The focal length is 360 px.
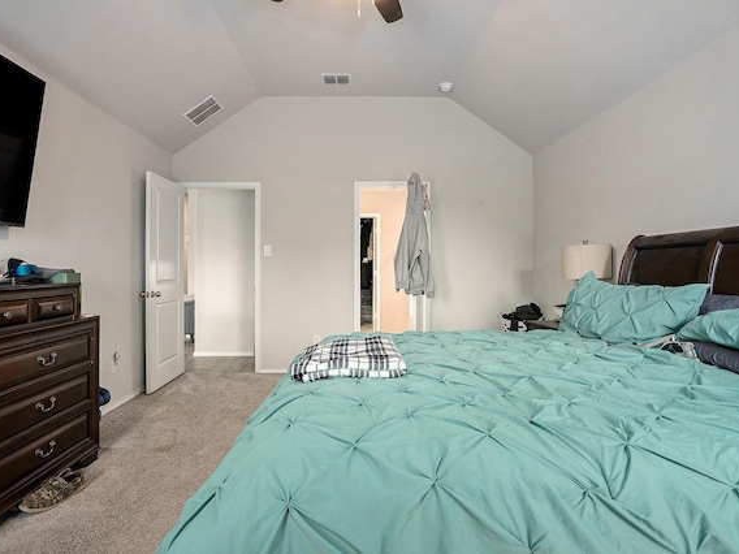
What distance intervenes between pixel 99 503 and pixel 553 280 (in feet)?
13.3

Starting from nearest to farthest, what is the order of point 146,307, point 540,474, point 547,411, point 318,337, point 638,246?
1. point 540,474
2. point 547,411
3. point 638,246
4. point 146,307
5. point 318,337

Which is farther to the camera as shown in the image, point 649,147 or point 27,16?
point 649,147

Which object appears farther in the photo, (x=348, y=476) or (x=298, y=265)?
(x=298, y=265)

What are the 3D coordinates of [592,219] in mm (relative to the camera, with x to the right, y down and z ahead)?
(1981, -514, 3257)

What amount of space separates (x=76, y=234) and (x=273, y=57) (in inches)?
89.5

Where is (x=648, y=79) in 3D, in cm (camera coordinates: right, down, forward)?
(196, -138, 258)

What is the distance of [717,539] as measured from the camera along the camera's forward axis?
0.62 meters

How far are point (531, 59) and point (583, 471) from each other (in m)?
3.19

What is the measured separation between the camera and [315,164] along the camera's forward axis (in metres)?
4.12

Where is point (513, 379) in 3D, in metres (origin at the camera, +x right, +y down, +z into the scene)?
(0.54, 0.39, 1.38)

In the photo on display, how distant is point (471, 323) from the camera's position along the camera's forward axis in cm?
422

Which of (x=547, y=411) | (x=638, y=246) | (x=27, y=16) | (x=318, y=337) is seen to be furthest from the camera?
(x=318, y=337)

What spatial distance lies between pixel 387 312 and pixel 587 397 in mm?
5158

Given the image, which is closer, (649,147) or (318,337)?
(649,147)

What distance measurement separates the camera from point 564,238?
12.1 feet

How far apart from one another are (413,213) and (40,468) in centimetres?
337

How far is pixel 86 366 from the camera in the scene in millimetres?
2107

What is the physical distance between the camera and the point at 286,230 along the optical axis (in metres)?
4.10

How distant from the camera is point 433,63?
3453 mm

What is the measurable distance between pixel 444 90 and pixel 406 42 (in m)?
0.91

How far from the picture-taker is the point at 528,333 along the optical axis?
2.34 m

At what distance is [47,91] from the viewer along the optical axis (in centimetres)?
235
